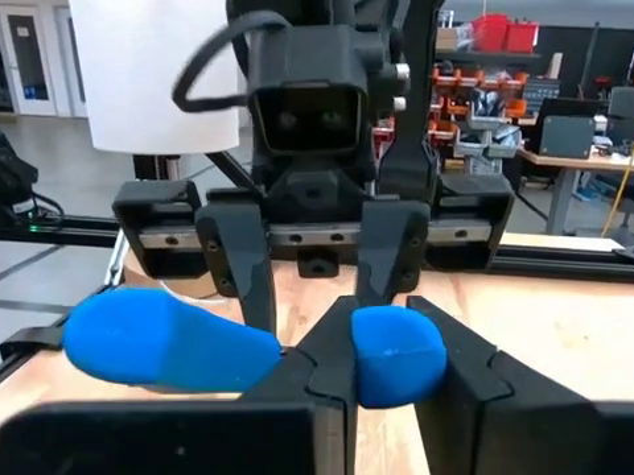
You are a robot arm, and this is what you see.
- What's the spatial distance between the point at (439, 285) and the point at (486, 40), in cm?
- roughly 179.0 cm
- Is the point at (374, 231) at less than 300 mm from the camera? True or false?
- true
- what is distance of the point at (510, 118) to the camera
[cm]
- roughly 201.2 cm
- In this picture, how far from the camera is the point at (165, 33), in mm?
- roughly 398 mm
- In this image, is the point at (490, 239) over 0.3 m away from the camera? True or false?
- false
